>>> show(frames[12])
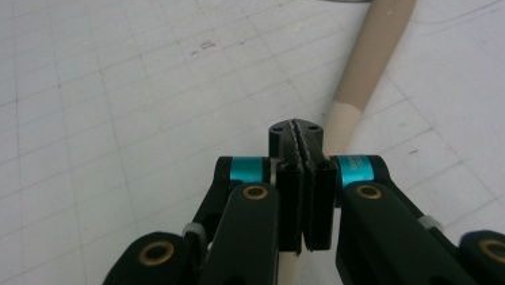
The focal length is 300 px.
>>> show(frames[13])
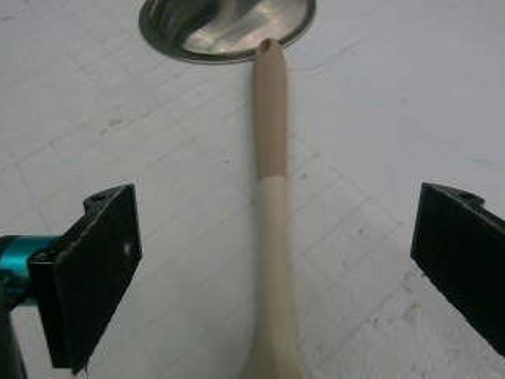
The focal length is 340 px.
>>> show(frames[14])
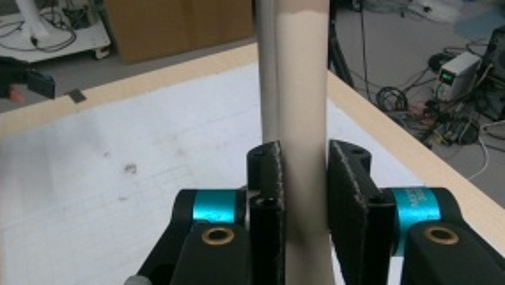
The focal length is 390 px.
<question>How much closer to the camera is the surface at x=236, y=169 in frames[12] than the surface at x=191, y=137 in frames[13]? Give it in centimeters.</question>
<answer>12.7 cm.</answer>
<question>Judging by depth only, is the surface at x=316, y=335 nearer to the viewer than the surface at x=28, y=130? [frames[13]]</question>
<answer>Yes.</answer>
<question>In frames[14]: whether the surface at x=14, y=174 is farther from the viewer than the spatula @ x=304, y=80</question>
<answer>Yes.</answer>
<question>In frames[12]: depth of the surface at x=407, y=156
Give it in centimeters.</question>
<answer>13.2 cm.</answer>
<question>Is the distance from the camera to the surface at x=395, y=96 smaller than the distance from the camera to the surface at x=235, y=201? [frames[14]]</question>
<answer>No.</answer>
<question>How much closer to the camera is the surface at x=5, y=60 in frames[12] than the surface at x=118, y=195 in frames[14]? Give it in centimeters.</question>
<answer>32.1 cm.</answer>
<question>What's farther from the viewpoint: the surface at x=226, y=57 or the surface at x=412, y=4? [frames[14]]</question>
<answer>The surface at x=412, y=4.</answer>
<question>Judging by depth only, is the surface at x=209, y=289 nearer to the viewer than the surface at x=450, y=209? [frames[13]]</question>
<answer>No.</answer>
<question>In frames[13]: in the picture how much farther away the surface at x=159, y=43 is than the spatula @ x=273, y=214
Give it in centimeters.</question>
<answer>8.5 cm.</answer>
